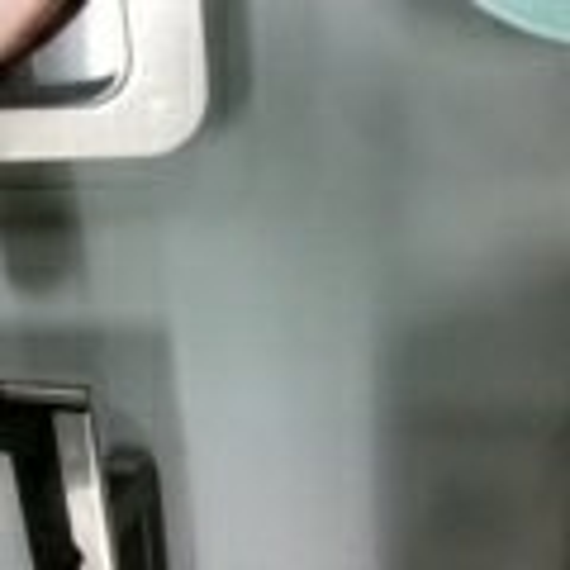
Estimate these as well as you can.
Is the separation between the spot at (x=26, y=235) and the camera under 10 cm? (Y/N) N
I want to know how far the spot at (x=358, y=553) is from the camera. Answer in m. 0.299 m
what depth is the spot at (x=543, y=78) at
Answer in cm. 22.8 cm
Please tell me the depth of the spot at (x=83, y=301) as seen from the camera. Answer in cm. 26.7 cm
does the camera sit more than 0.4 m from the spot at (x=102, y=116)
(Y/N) N
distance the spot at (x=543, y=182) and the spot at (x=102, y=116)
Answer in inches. 5.5 in
